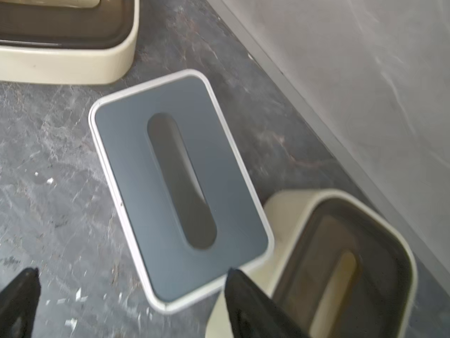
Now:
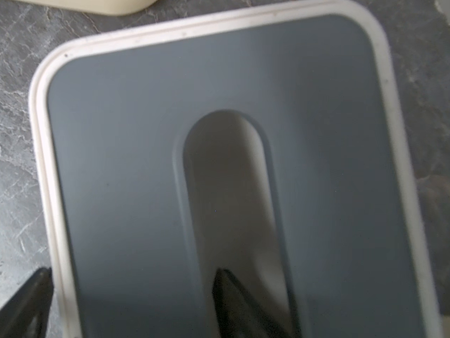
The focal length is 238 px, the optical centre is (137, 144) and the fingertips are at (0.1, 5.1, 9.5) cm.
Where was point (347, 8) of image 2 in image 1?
[194, 72]
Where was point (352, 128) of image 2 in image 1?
[204, 112]
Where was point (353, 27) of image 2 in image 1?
[198, 79]
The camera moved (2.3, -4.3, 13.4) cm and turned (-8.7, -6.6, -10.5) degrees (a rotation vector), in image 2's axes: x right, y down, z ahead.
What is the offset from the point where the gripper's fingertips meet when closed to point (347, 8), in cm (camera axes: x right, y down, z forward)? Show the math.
In image 1: (194, 72)
Lens distortion: small
Corrected for the turn = (194, 72) rotated by (8.7, 6.6, 10.5) degrees = (245, 42)
Shift in x = 245 - 347 = -102 px
Pixels from centre = 245 - 137 = 108 px
Depth = (focal length · move right - pixels from centre · move ahead) / shift = (238 · 2.3 - 108 · 13.4) / (-102) = (547.4 - 1447.2) / (-102) = -899.8 / (-102) = 8.8 cm
Right of the camera ≈ 7.9 cm
Down from the camera ≈ -4.7 cm
From the fingertips = (right, down, depth) - fingertips = (7.9, -4.7, 8.8) - (0.1, 5.1, 9.5) = (7.8, -9.8, -0.7) cm
Between the fingers? no
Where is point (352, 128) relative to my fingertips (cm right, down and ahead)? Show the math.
In image 1: (204, 112)
Lens distortion: small
Corrected for the turn = (204, 112) rotated by (8.7, 6.6, 10.5) degrees = (246, 89)
Shift in x = 246 - 352 = -106 px
Pixels from centre = 246 - 137 = 109 px
Depth = (focal length · move right - pixels from centre · move ahead) / shift = (238 · 2.3 - 109 · 13.4) / (-106) = (547.4 - 1460.6) / (-106) = -913.2 / (-106) = 8.6 cm
Right of the camera = (x - centre x) · depth / focal length = (352 - 137) · 8.6 / 238 = 7.8 cm
Down from the camera = (y - centre y) · depth / focal length = (128 - 144) · 8.6 / 238 = -0.6 cm
From the fingertips = (right, down, depth) - fingertips = (7.8, -0.6, 8.6) - (0.1, 5.1, 9.5) = (7.7, -5.7, -0.9) cm
Between the fingers? no
